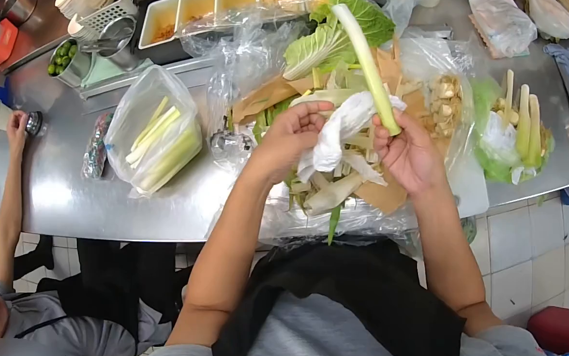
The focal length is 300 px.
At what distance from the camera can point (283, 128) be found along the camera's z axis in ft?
1.189

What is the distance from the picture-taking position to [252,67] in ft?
1.627

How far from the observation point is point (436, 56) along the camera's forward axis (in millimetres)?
468

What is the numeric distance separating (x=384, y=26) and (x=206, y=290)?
0.524m

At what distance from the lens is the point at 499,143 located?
1.479 ft

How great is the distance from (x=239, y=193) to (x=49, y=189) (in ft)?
2.123

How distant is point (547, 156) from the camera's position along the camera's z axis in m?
0.432

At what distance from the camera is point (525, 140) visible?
433mm

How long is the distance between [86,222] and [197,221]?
1.019ft

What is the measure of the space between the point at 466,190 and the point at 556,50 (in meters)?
0.531

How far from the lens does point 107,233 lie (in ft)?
1.860

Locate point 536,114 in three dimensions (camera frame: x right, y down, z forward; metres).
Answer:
(0.535, -0.119, 0.449)

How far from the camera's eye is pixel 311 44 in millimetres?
493

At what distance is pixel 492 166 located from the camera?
17.31 inches

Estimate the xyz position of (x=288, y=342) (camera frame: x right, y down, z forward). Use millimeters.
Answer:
(3, 156, 249)

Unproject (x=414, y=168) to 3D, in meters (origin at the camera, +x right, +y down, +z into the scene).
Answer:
(0.156, -0.009, 0.333)
